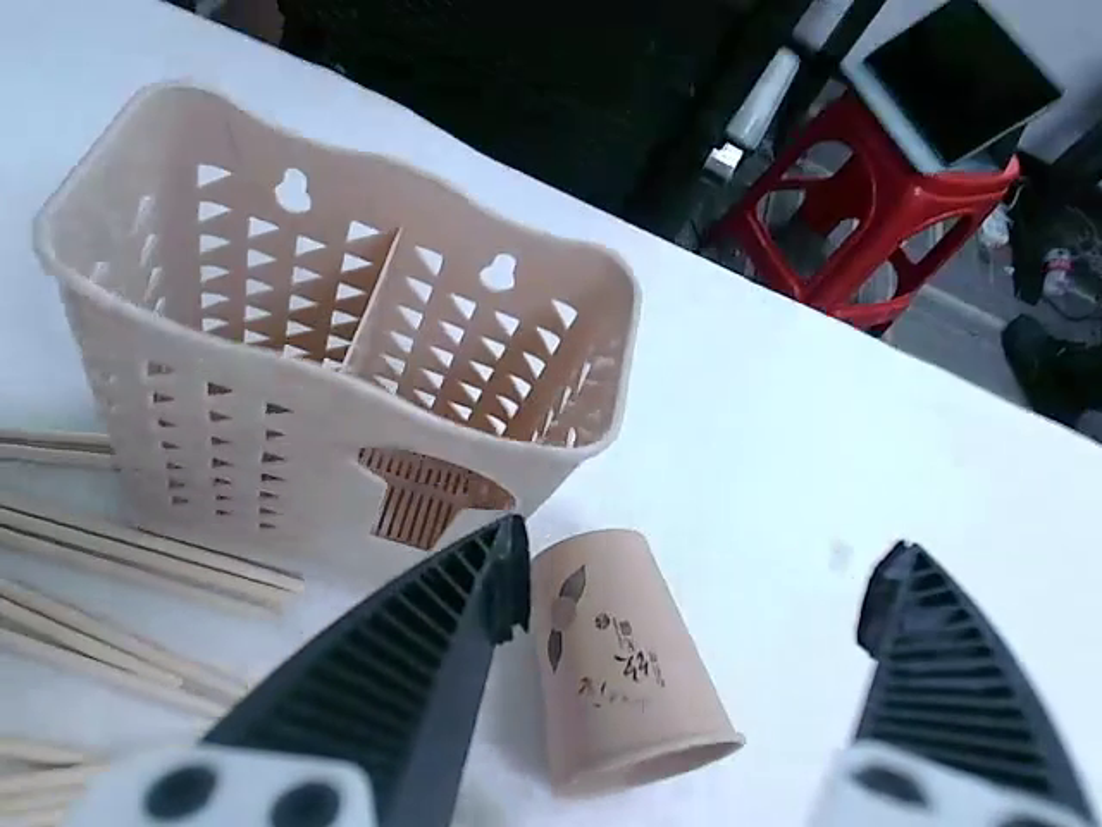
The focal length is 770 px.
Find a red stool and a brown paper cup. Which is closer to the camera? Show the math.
Red stool: pixel (879, 190), depth: about 118.4 cm
Brown paper cup: pixel (632, 710), depth: about 26.2 cm
Compare the depths: 26.2 < 118.4
Closer: brown paper cup
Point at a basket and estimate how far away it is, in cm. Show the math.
Pixel: (328, 345)
Edges: (245, 541), (388, 161)
Size in pixels = sqrt((388 - 245)^2 + (541 - 161)^2) = 406 px
Actual size: about 15.9 cm
Distance from the camera = focal length * actual size / size in pixels = 770 * 15.9 / 406 = 30.2 cm
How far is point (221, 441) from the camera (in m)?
0.244
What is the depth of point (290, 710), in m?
0.085
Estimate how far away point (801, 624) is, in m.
0.379
